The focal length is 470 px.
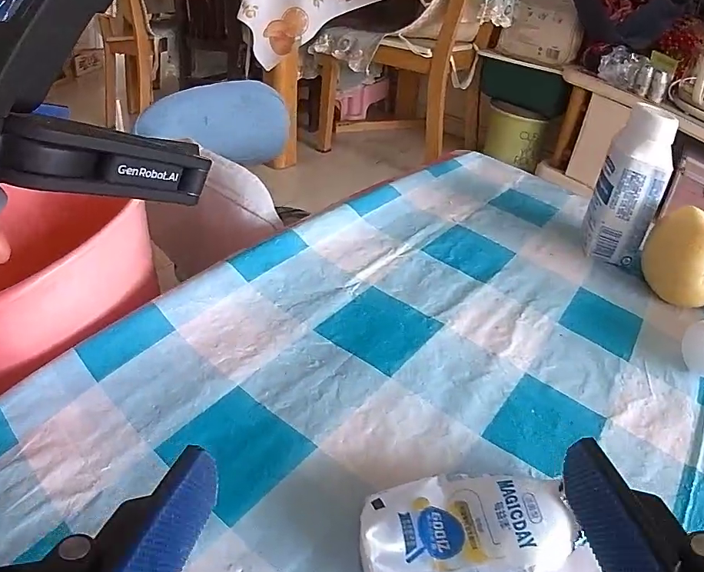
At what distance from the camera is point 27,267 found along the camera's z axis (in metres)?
0.361

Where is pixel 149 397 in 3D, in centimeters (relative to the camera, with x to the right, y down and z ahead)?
(-10.4, 5.5, 22.0)

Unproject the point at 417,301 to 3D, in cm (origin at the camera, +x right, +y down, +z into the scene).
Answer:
(4.1, 1.0, 29.3)

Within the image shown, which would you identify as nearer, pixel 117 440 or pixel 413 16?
pixel 117 440

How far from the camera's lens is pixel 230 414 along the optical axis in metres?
0.218

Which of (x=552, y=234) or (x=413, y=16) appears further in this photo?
(x=413, y=16)

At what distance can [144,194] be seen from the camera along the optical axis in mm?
156

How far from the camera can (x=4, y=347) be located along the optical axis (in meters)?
0.212

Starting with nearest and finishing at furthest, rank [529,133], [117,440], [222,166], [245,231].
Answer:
[117,440]
[245,231]
[222,166]
[529,133]

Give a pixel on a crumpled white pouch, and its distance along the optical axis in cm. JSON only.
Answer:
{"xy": [464, 541], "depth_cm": 15.8}

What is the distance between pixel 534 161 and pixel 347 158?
2.072 ft

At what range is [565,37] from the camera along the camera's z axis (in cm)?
122.9

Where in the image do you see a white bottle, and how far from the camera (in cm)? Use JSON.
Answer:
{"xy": [625, 187], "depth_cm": 30.8}

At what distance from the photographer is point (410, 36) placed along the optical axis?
1233 millimetres

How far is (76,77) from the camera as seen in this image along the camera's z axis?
2.701 metres

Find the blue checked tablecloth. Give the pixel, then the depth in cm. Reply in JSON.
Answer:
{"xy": [366, 318], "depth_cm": 27.8}

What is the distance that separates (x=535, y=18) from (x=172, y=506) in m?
1.627

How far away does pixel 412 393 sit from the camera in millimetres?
235

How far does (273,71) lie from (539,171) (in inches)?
34.14

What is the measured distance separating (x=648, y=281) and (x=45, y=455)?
41.9cm
